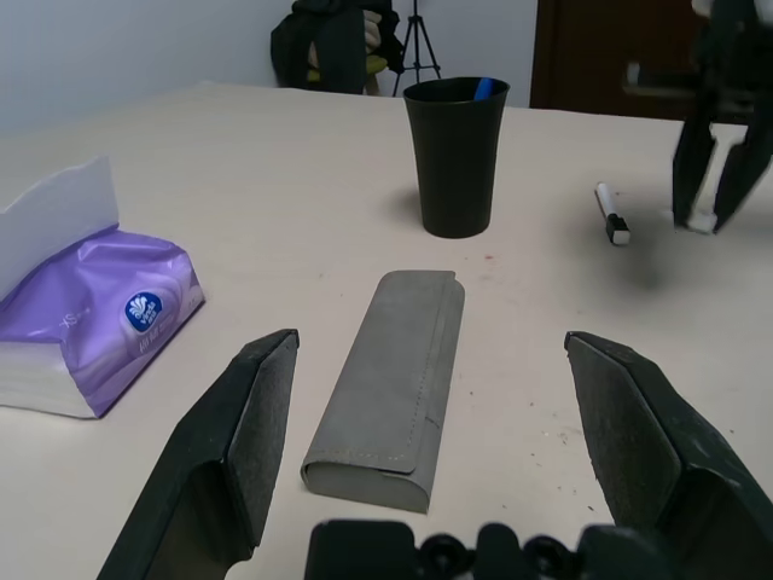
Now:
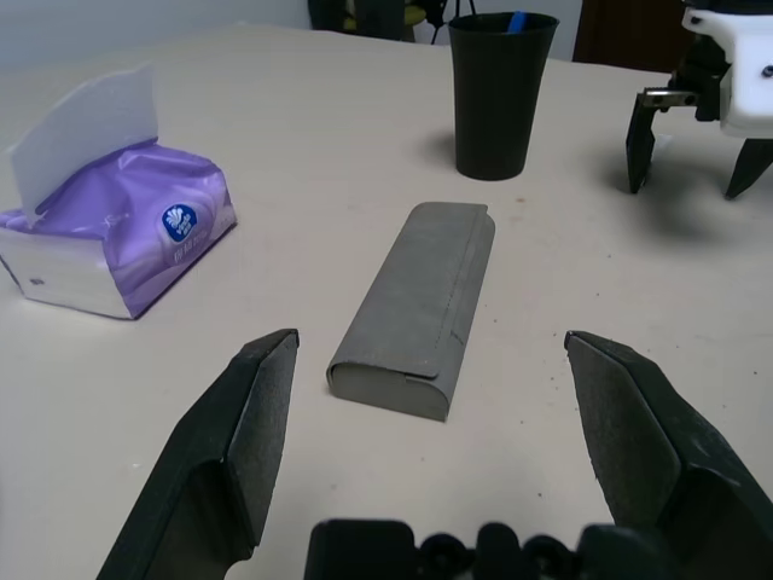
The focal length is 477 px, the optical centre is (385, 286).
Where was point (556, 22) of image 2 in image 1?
[507, 87]
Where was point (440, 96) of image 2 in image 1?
[404, 151]
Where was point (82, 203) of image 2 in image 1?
[39, 303]
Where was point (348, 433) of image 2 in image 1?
hidden
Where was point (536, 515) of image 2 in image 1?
out of view
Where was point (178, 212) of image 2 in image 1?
[141, 300]
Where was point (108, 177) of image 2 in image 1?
[67, 271]
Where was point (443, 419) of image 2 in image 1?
[425, 512]
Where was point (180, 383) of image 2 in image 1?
hidden
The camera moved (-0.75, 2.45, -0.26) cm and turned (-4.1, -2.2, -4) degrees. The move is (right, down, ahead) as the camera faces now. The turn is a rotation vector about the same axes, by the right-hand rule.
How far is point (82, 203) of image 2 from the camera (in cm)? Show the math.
Same point in image 1: (39, 303)
Lens distortion: small
Without the rotation = (39, 303) rotated by (4.1, 2.2, 4) degrees = (66, 246)
Disparity in y = 246 - 203 = 43 px
Pixels from centre = 246 - 286 = -40 px
Depth = (focal length · move down - pixels from centre · move ahead) / disparity = (477 · 2.45 - (-40) · (-0.26)) / 43 = (1168.65 - 10.4) / 43 = 1158.25 / 43 = 26.9 cm
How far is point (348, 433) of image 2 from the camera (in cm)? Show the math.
Same point in image 1: hidden, so can't triangulate
Estimated depth ≈ 21.3 cm
